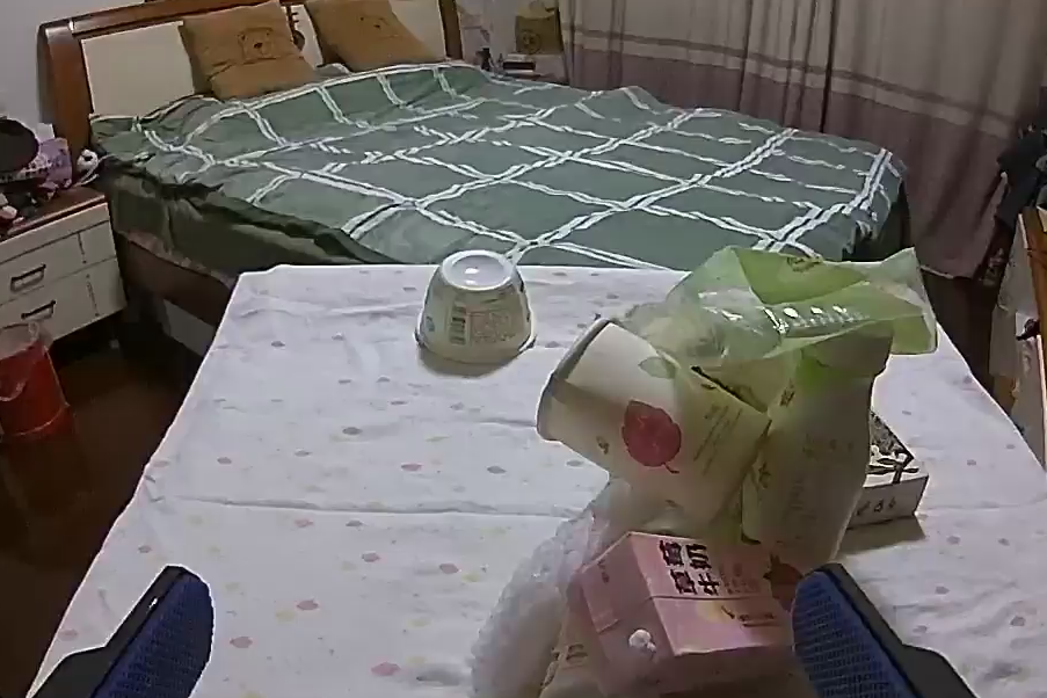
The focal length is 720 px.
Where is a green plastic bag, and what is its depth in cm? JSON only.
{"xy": [800, 302], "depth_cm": 26.9}
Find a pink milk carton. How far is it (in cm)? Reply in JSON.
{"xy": [678, 620], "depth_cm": 22.6}
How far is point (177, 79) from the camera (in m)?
2.166
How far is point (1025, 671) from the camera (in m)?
0.275
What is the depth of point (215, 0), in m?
2.194
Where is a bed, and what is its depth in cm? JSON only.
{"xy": [499, 162], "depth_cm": 172.5}
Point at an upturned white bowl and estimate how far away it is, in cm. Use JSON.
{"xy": [474, 310], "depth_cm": 52.1}
